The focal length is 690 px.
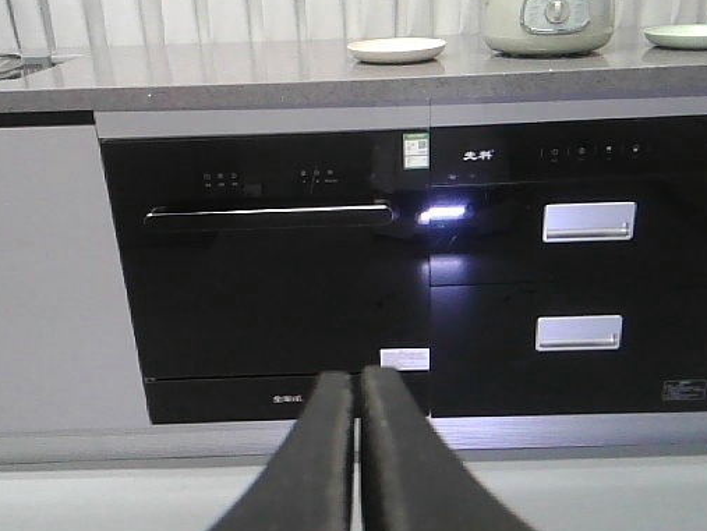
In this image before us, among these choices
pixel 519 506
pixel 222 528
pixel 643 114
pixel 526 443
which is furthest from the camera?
pixel 526 443

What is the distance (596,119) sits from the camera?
1.186 metres

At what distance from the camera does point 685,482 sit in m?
1.401

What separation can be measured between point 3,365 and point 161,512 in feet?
1.397

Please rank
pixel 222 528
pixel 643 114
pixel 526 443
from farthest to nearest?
pixel 526 443 > pixel 643 114 > pixel 222 528

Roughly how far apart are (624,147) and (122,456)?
3.876ft

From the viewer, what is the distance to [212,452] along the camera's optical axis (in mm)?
1496

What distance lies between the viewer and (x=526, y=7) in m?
1.219

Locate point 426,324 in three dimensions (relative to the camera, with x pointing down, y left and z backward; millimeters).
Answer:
(115, -142, -1358)

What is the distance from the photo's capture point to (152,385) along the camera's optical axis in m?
1.411

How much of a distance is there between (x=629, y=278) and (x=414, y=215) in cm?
43.0

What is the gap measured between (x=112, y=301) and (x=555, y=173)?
0.860 m

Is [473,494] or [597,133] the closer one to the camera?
[473,494]

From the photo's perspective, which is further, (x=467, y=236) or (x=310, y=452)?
(x=467, y=236)

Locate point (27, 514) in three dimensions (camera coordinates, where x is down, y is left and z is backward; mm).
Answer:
(491, 642, -1387)

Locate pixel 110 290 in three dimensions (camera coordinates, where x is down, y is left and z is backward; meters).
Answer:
(0.048, 0.460, -1.317)

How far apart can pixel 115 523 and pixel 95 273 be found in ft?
1.592

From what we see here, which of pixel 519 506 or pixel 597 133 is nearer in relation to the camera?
pixel 597 133

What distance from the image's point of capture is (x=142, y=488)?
144.0 cm

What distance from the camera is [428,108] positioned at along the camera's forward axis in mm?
1178

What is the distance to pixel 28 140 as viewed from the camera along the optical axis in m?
1.198

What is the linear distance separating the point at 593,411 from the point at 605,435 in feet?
0.237

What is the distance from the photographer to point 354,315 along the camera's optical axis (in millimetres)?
1348
